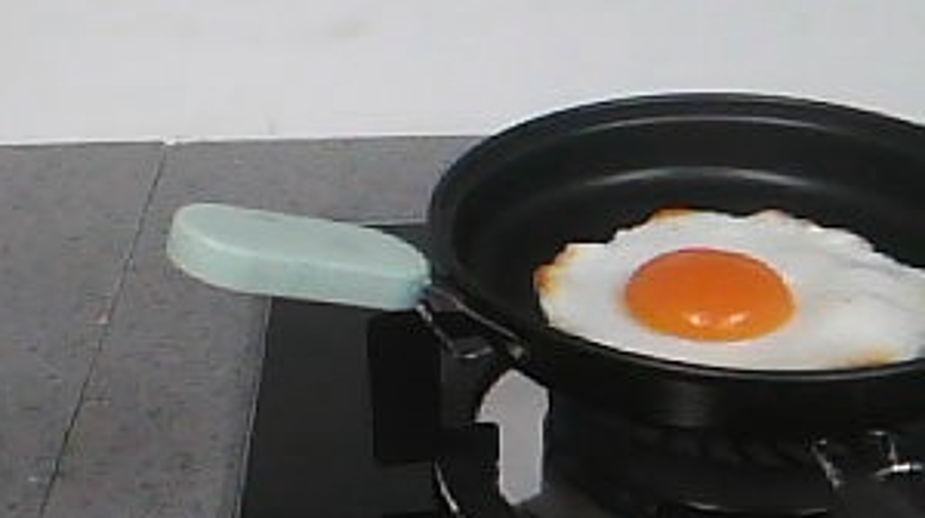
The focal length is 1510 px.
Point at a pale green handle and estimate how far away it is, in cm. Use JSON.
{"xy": [254, 251], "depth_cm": 33.8}
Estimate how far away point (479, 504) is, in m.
0.424
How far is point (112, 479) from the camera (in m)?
0.468
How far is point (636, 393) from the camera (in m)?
0.355
